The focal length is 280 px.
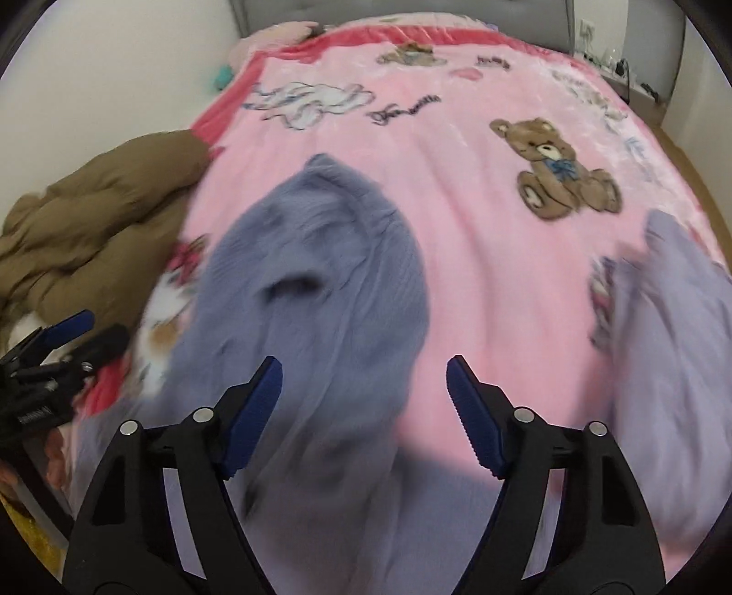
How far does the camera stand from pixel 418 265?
23.9cm

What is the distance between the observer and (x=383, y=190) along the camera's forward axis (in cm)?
31.8

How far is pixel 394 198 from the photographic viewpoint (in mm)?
310

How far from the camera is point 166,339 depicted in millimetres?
274

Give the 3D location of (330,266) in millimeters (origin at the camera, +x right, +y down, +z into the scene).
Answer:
(-30, -20, 240)

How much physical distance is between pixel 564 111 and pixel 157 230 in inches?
27.80

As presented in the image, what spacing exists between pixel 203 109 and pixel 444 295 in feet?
3.652

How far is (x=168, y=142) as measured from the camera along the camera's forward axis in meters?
0.310

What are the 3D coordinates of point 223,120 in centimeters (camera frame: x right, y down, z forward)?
(-33.1, -39.8, 51.3)

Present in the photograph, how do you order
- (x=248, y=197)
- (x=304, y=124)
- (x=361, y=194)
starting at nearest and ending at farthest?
(x=361, y=194)
(x=248, y=197)
(x=304, y=124)

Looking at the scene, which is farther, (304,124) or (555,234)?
(304,124)

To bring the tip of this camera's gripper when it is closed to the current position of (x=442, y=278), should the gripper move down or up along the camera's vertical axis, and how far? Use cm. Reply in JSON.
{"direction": "up", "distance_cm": 4.7}

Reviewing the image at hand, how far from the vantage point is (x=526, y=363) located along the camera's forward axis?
210mm

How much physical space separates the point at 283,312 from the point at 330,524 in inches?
7.19

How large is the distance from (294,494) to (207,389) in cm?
11.5

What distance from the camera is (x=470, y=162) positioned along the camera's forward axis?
32.1 cm

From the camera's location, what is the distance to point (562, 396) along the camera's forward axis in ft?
0.620

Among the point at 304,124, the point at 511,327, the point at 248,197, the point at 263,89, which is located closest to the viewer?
the point at 511,327

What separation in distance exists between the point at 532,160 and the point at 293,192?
314 millimetres

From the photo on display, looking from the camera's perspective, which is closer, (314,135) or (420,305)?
(420,305)

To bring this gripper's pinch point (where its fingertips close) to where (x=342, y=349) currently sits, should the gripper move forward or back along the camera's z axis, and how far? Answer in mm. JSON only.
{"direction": "forward", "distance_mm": 94}

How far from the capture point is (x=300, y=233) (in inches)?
9.81

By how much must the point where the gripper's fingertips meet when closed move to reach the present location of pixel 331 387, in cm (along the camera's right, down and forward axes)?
(-2.8, 4.1, 8.3)

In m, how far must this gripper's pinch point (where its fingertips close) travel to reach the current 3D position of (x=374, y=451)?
0.096

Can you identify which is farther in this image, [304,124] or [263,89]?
[263,89]

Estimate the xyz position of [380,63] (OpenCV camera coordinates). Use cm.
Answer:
(3.9, -56.9, 53.9)

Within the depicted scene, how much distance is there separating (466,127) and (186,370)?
47.5cm
